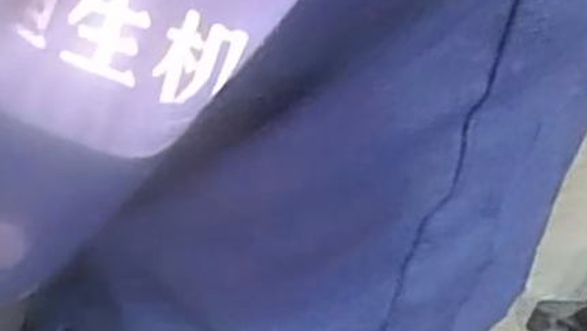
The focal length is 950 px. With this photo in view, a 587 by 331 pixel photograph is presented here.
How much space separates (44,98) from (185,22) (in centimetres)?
3.8

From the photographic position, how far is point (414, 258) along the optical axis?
0.248 m

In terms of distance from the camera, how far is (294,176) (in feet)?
0.686

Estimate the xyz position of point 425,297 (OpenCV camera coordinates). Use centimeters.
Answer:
(3.6, 3.6, 27.0)

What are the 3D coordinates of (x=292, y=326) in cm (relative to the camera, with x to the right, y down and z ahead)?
(-0.1, 4.2, 24.9)

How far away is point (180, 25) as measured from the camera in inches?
6.69

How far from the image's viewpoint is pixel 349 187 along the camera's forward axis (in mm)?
216

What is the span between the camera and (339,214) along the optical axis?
223mm

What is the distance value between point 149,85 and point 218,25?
20mm

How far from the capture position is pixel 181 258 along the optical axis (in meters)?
0.242

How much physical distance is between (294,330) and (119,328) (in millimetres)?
54

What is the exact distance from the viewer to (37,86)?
189 millimetres

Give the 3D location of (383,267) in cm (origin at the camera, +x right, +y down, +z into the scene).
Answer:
(2.2, 2.6, 24.5)

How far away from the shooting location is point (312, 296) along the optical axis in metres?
0.243

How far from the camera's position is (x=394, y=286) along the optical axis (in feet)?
0.837
